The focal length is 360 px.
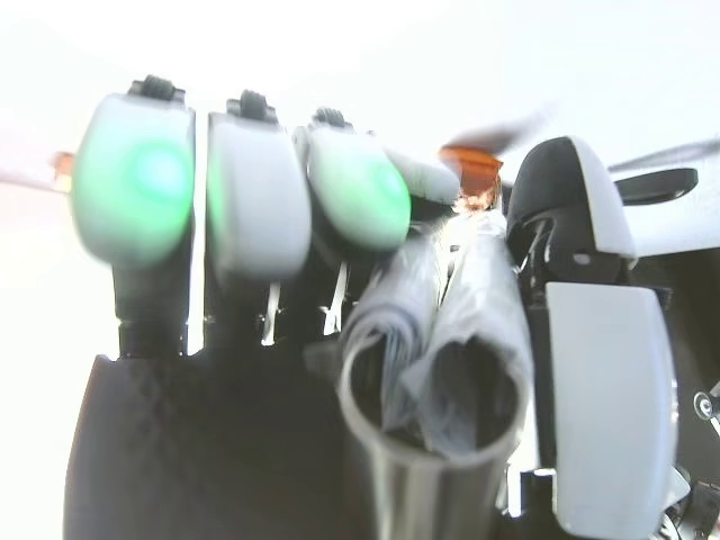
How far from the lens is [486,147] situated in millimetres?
220

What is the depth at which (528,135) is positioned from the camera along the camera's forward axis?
0.683ft

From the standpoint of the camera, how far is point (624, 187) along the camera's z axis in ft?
0.757

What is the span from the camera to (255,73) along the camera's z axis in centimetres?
15.9

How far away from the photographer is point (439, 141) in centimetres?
21.5

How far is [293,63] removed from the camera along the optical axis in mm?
153

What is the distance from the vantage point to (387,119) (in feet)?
0.642

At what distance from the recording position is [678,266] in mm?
514

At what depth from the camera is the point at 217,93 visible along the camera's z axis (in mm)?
171
